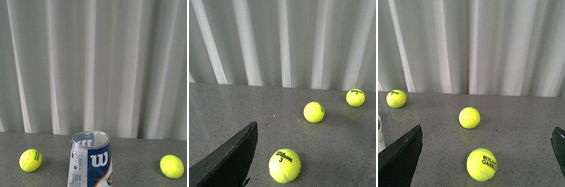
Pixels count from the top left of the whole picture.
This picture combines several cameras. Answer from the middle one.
The Wilson tennis ball at column 284, row 165, left or right of the fingertips, and how much?
left 51 millimetres
Given the gripper's current pointing direction, how far ahead of the fingertips is the Wilson tennis ball at column 284, row 165?
approximately 122 millimetres
